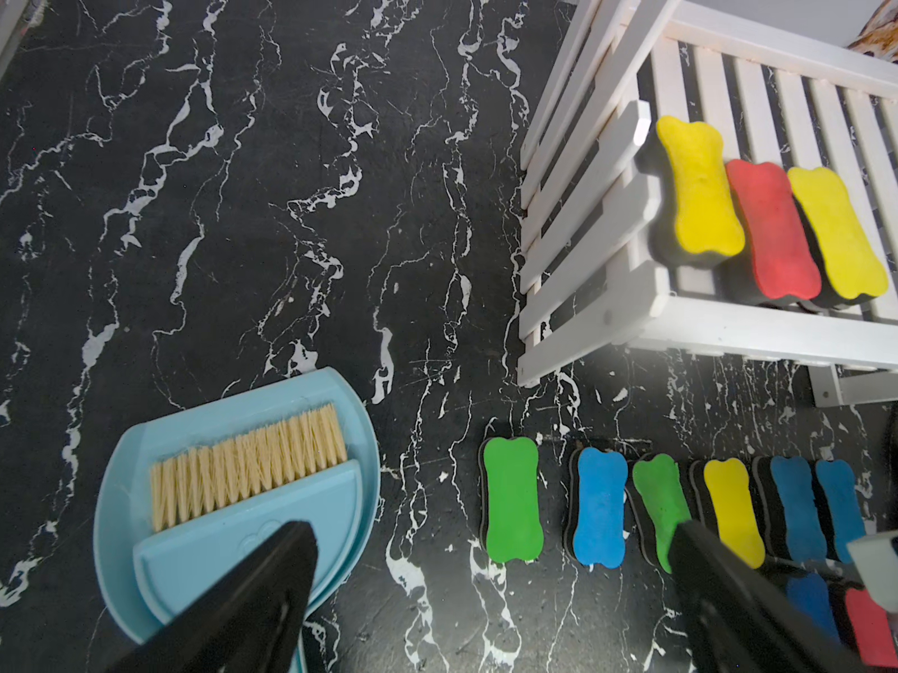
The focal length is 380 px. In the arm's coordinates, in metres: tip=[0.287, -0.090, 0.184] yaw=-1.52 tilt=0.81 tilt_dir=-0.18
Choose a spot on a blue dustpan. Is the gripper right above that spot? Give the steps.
Blue dustpan: at (119, 494)
Going straight down, the gripper lands at: (435, 489)
Error right in the picture: about -0.177 m
Error up in the picture: about 0.001 m
Picture right, in the arm's axes = (cos(yaw), sin(yaw)) = (cos(-1.52), sin(-1.52)) = (0.051, -0.999)
Picture up, in the arm's axes = (-sin(yaw), cos(yaw)) = (0.999, 0.051)
Move = error right * picture right + error up * picture up = -0.177 * (0.051, -0.999) + 0.001 * (0.999, 0.051) = (-0.008, 0.177) m
Goal = tip + move = (0.287, -0.090) + (-0.008, 0.177) = (0.279, 0.087) m
Distance to move = sqrt((-0.008)^2 + 0.177^2) = 0.177 m
Lined up (within 0.02 m)? 0.177 >= 0.02, so no
